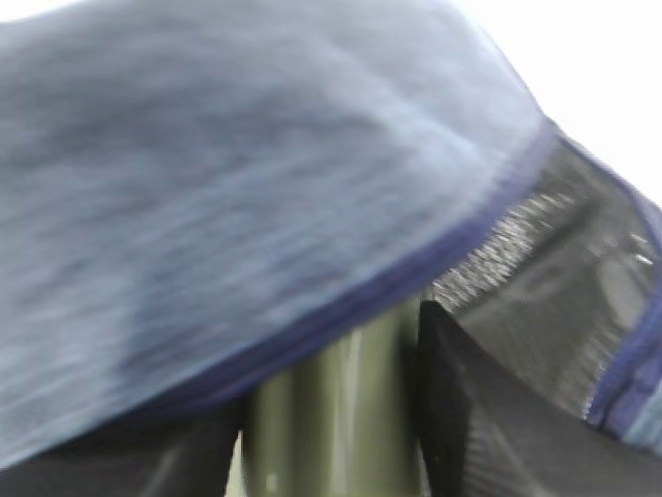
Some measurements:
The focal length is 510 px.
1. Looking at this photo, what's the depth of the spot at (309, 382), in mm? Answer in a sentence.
Along the camera's viewing axis, the spot at (309, 382) is 92 mm out.
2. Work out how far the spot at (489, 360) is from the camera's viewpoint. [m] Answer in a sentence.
The spot at (489, 360) sits 0.091 m from the camera.
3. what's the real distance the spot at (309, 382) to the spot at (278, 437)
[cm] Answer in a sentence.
As the crow flies, the spot at (309, 382) to the spot at (278, 437) is 1.2 cm.
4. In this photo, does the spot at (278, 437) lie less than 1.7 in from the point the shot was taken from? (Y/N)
N
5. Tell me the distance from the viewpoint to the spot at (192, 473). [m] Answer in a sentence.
The distance between the lens and the spot at (192, 473) is 0.072 m.
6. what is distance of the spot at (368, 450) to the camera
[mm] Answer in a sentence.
From where the picture was taken, the spot at (368, 450) is about 87 mm away.
